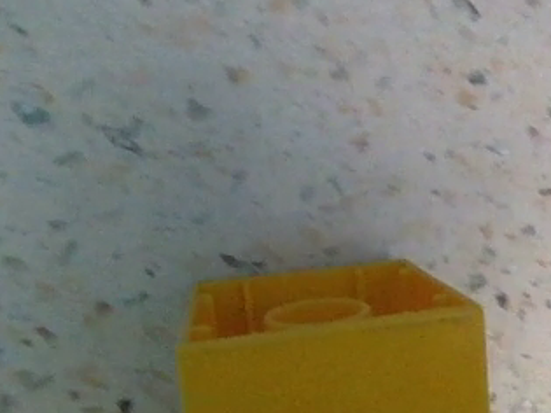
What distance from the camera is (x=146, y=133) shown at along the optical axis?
0.310 ft

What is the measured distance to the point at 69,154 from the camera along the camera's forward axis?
0.093m

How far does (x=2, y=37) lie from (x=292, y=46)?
0.038m

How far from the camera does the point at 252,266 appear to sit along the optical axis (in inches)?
3.87

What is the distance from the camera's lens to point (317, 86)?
98 mm

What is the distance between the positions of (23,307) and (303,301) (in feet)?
0.122

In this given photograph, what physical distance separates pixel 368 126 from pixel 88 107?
3.9 cm

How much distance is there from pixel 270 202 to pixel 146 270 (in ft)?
0.064

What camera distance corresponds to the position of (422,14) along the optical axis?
10.0cm

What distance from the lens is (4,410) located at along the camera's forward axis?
0.307 ft

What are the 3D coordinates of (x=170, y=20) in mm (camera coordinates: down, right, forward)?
(-25, -14, 94)

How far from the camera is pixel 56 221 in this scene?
3.66 inches

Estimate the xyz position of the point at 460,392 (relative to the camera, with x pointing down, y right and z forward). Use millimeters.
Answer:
(19, 19, 68)

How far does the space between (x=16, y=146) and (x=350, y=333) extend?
0.052 meters

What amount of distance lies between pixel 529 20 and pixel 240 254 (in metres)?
0.057

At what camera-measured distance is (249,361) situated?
0.066 meters

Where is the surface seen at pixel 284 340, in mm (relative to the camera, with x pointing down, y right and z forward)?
(13, 1, 66)

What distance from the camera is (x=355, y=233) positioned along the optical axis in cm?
10.1
